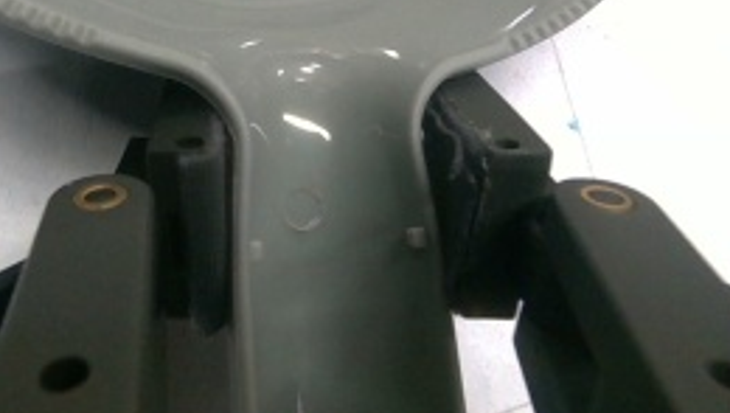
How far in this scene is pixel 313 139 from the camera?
92 mm

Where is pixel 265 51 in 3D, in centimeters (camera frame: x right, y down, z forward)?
(-1.6, -2.5, 9.5)

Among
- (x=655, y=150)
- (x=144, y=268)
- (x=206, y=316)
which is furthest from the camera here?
(x=655, y=150)

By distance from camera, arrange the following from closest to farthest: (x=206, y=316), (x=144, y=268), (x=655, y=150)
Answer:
(x=144, y=268)
(x=206, y=316)
(x=655, y=150)

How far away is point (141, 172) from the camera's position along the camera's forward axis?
0.081 metres

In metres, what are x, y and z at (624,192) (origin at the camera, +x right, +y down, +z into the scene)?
(0.033, -0.002, 0.083)

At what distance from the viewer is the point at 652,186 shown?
142mm

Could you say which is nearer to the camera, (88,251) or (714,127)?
(88,251)

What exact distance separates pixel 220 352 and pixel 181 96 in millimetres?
42

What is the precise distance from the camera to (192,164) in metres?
0.073

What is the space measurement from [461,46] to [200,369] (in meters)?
0.067

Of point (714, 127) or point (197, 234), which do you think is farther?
point (714, 127)

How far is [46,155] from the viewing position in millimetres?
94

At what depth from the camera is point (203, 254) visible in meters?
0.078

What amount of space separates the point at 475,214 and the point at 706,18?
10.8 centimetres

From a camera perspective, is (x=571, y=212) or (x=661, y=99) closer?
(x=571, y=212)

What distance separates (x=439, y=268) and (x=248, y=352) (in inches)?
1.14

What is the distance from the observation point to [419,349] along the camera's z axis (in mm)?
85

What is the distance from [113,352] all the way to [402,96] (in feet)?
0.192

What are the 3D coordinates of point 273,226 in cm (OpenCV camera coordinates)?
(-1.3, 0.3, 8.7)

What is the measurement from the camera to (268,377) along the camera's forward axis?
0.264 feet

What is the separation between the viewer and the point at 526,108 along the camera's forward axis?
13.2cm

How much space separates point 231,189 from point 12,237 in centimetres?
3.9
